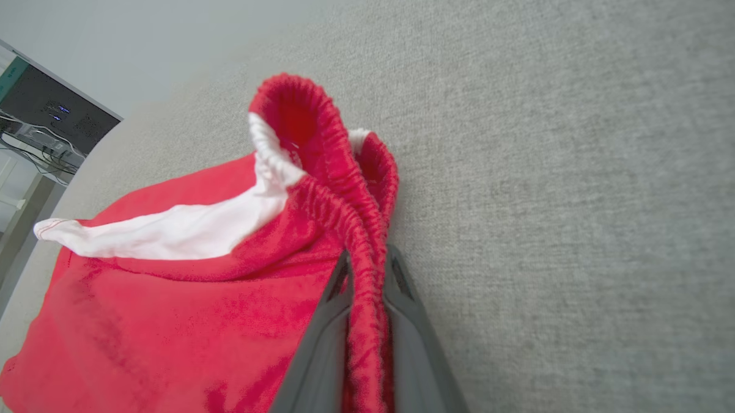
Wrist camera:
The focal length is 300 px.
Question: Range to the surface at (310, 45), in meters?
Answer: 0.226 meters

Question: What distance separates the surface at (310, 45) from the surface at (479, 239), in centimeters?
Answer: 19.8 centimeters

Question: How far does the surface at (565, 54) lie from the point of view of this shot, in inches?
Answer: 4.5 inches

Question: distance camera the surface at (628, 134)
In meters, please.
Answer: 0.091 meters

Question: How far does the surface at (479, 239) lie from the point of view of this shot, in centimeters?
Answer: 9.7 centimeters

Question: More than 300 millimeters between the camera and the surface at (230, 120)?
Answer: no

